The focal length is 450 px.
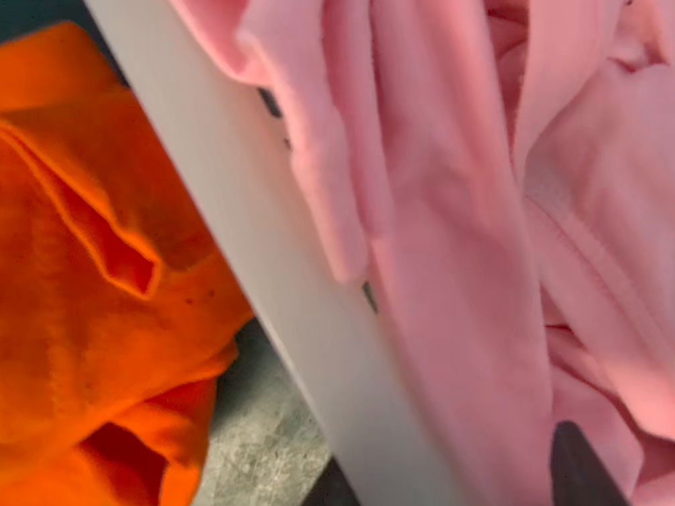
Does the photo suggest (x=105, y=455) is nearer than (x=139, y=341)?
No

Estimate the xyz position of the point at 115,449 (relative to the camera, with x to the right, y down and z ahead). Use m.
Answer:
(-0.067, 0.057, 0.173)

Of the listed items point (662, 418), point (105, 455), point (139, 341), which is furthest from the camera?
point (105, 455)

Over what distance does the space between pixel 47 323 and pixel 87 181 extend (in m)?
0.04

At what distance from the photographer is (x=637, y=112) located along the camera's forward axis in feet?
0.34

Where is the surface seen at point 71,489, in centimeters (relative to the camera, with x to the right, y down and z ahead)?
(-7.9, 6.8, 17.6)

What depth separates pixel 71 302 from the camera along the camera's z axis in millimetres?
146

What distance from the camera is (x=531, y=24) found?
0.318ft

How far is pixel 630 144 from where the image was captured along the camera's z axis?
0.10m

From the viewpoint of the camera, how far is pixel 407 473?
82mm

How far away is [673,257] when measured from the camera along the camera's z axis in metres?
0.10

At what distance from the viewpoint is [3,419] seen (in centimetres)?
14.5

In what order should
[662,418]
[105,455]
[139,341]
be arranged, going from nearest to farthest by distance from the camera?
[662,418]
[139,341]
[105,455]

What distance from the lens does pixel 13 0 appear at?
0.615 feet

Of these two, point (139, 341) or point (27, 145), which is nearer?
point (27, 145)

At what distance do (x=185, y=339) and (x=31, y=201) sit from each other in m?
0.05

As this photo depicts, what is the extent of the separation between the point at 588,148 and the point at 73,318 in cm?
14.7

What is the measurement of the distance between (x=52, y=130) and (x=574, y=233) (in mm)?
131

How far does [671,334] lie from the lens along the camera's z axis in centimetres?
10.6

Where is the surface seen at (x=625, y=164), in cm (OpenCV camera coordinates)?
(7.7, -2.2, 10.4)
